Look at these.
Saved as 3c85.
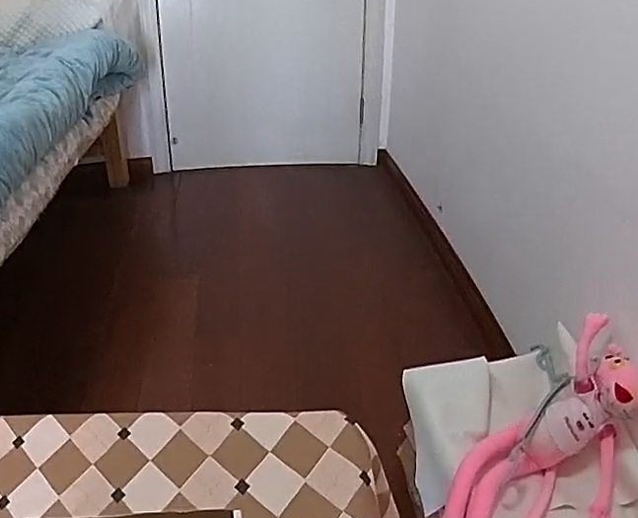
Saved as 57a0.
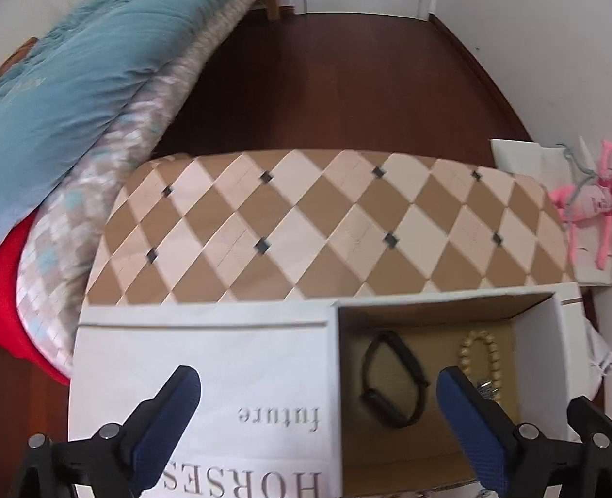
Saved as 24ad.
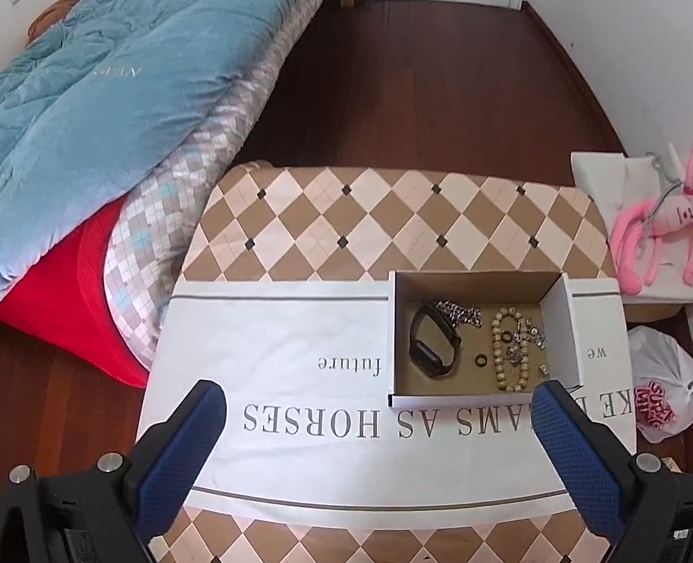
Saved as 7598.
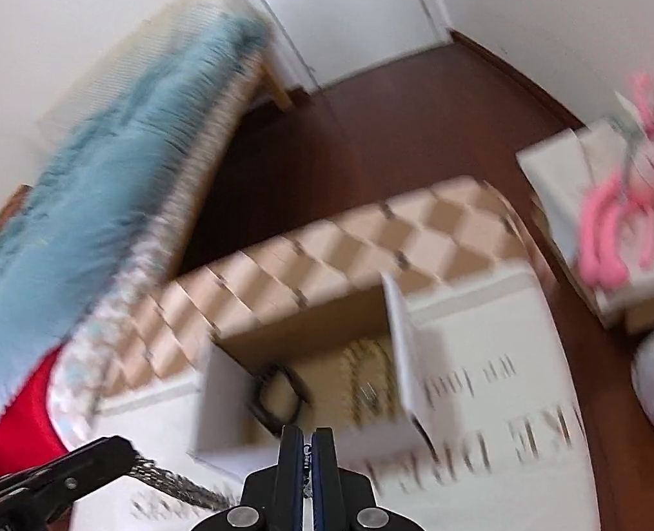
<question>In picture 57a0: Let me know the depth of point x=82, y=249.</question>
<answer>1.0 ft.</answer>
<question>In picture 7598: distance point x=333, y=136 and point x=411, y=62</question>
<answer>2.6 ft.</answer>
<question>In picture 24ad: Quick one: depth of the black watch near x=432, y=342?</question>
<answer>1.3 ft.</answer>
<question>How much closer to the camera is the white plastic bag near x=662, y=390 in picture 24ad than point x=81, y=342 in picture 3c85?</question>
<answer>3.1 ft.</answer>
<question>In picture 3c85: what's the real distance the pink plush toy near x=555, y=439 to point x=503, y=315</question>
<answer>1.9 ft.</answer>
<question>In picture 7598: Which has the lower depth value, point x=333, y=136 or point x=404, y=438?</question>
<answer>Point x=404, y=438.</answer>
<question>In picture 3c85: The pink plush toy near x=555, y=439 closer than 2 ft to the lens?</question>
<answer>Nope.</answer>
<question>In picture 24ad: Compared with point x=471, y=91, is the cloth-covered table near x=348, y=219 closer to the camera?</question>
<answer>Yep.</answer>
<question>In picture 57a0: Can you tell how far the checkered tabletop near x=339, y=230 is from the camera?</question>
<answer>0.9 ft.</answer>
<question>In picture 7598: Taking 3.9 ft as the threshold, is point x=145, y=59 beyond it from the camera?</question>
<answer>Yep.</answer>
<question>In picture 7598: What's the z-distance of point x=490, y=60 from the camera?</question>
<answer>5.3 ft.</answer>
